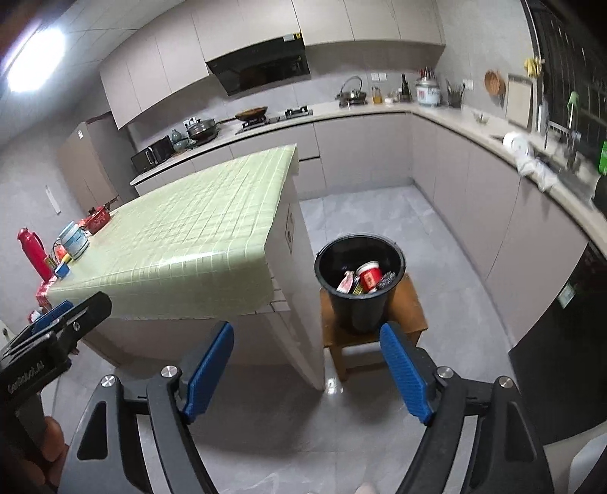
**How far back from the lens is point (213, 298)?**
Depth: 0.455 metres.

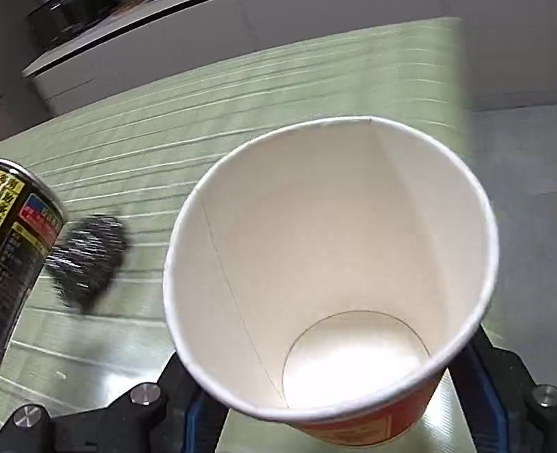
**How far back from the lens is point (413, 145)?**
Depth: 0.097 metres.

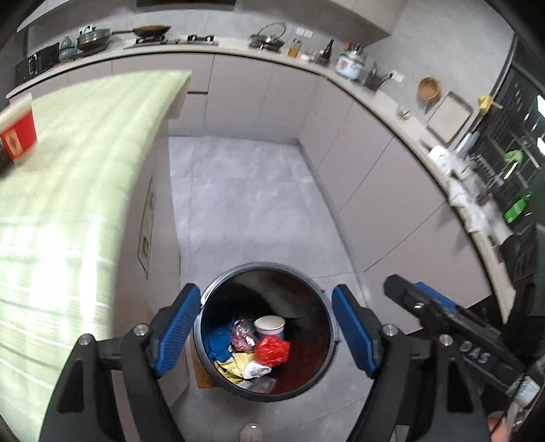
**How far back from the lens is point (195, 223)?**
Depth: 1.197 metres.

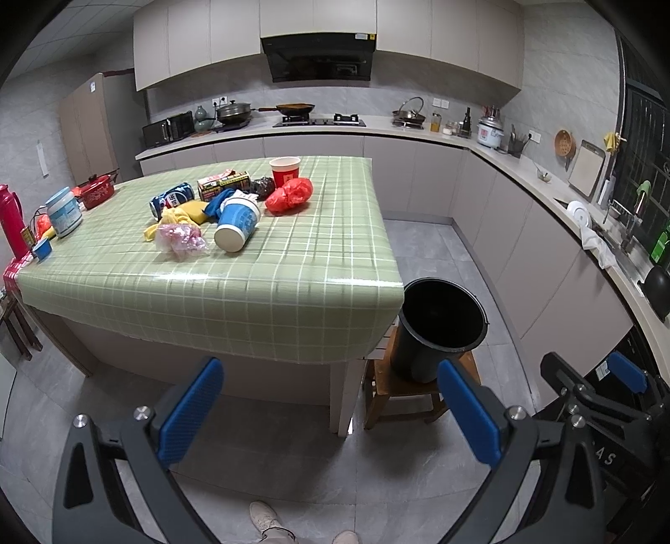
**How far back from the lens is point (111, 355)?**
Depth: 1.051 metres.

